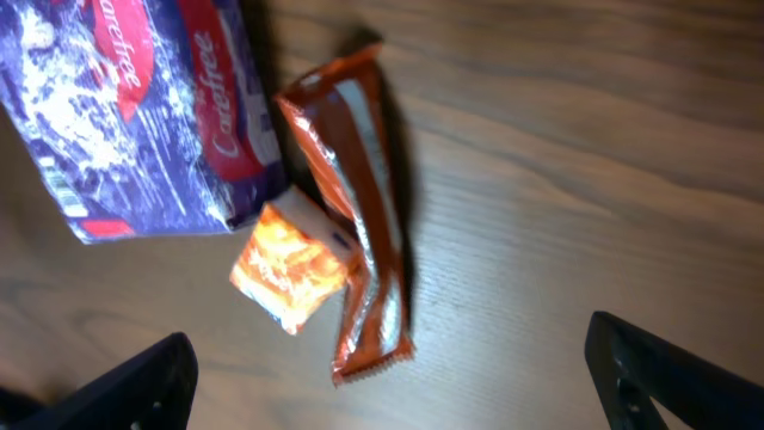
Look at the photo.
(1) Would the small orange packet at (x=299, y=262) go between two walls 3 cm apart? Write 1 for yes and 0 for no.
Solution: 0
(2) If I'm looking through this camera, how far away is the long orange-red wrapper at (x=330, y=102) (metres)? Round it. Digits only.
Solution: 0.16
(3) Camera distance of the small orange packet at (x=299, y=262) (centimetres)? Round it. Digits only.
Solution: 19
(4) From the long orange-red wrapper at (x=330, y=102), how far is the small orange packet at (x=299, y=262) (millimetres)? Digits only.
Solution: 80
